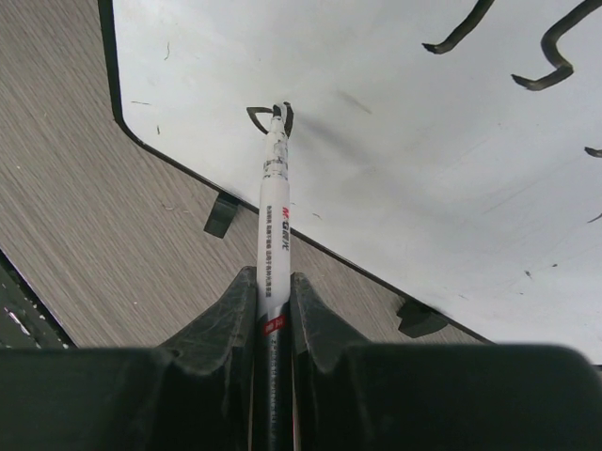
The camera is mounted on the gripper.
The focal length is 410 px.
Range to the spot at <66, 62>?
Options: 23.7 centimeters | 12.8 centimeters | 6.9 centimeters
23.7 centimeters
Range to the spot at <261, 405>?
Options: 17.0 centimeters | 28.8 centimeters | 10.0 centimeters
10.0 centimeters
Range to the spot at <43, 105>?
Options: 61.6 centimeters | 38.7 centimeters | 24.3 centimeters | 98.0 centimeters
24.3 centimeters
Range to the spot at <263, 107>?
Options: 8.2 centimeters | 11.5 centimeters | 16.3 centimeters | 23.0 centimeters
16.3 centimeters
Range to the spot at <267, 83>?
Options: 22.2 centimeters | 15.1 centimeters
15.1 centimeters
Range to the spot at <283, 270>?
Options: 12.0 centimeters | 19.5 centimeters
12.0 centimeters
